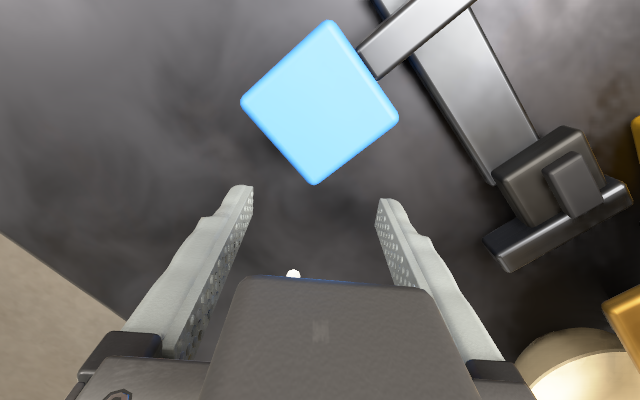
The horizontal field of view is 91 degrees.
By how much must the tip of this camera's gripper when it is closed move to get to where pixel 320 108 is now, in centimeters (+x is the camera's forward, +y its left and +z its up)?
(-4.0, -0.3, 4.1)

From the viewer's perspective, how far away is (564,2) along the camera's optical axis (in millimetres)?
157

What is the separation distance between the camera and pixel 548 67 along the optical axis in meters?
0.169

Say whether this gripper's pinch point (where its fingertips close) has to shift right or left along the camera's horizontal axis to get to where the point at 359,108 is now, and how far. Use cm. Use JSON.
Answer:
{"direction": "right", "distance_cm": 1.8}

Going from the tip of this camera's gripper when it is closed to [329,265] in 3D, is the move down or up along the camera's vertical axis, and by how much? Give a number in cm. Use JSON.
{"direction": "down", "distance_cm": 4.3}

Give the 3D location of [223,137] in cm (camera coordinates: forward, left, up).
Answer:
(18.3, 5.6, 3.6)

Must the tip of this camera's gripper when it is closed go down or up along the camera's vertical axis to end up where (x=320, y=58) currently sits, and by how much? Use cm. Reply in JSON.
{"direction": "up", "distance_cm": 5.8}

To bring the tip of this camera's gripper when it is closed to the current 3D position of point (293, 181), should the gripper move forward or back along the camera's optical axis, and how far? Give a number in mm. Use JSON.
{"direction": "forward", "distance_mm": 26}

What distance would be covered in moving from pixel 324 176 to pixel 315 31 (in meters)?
0.058

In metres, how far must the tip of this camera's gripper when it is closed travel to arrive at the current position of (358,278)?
0.084

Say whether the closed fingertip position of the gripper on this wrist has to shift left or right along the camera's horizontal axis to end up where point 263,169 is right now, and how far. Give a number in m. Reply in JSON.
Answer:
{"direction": "left", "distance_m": 0.032}

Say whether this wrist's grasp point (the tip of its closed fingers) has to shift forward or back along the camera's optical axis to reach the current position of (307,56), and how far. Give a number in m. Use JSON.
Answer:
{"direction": "back", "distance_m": 0.048}

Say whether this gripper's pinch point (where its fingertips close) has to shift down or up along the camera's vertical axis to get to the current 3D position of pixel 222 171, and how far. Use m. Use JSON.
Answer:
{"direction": "up", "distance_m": 0.021}

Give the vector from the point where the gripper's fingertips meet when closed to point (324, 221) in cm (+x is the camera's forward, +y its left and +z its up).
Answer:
(3.8, -0.5, -1.1)

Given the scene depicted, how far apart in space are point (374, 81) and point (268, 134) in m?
0.048

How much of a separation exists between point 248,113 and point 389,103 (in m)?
0.058

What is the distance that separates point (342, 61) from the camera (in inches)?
4.77

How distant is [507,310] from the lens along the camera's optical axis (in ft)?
0.786

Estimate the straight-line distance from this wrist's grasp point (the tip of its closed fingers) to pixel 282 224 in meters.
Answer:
0.047

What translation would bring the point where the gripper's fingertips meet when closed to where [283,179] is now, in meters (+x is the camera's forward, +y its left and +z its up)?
(0.026, 0.020, 0.016)
